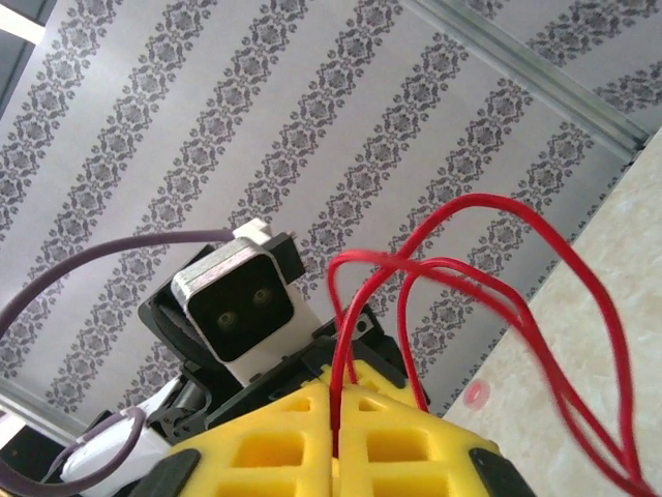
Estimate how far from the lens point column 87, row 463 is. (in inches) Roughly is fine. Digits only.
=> 15
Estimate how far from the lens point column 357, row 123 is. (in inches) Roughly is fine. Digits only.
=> 28
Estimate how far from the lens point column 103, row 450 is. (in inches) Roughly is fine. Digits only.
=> 15
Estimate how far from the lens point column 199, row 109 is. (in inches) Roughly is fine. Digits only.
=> 28
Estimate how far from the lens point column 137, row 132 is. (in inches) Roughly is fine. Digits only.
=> 28
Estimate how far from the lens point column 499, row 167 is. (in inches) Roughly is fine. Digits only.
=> 28
